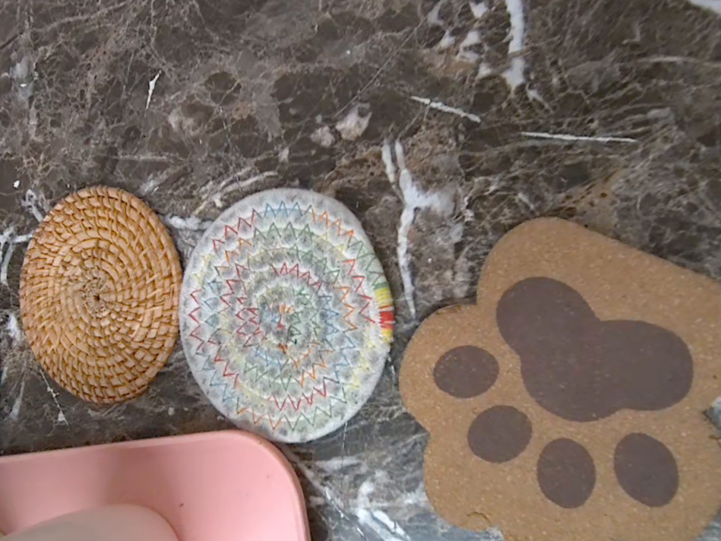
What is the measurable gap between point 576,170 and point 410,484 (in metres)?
0.137

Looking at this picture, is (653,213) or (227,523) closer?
(653,213)

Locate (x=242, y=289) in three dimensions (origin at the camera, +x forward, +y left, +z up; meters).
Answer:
(0.235, 0.056, -0.009)

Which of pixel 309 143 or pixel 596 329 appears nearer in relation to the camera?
pixel 596 329

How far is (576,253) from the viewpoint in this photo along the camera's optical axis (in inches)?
7.92

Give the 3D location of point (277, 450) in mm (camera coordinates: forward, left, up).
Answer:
(223, 38, -76)

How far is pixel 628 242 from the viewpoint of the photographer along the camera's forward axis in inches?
8.00

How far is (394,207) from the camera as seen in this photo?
0.740 feet

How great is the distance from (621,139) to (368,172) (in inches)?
3.83

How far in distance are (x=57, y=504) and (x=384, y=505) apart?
18.7cm

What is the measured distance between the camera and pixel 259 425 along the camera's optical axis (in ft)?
0.751

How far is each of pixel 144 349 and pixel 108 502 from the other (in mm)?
83

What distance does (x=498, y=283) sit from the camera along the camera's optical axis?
208 mm

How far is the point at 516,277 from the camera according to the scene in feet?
0.676

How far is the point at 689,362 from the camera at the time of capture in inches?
7.50

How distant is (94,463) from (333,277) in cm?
16.3

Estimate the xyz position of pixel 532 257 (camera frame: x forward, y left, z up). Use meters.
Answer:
(0.205, -0.065, 0.004)

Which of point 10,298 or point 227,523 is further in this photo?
point 10,298

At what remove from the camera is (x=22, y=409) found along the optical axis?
0.276 metres

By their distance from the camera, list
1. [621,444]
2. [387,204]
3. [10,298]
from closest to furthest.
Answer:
[621,444] → [387,204] → [10,298]

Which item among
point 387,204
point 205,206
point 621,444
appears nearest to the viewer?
point 621,444

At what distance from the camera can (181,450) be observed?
0.240 m

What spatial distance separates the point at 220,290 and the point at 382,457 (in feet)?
0.338
